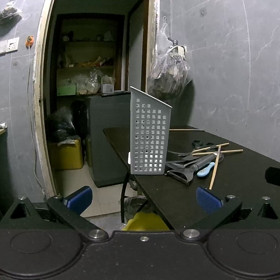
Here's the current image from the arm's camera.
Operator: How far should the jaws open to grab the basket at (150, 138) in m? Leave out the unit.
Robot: 0.076
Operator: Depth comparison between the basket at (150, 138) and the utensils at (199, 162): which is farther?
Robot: utensils
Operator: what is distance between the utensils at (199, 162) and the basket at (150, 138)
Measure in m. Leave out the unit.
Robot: 0.140
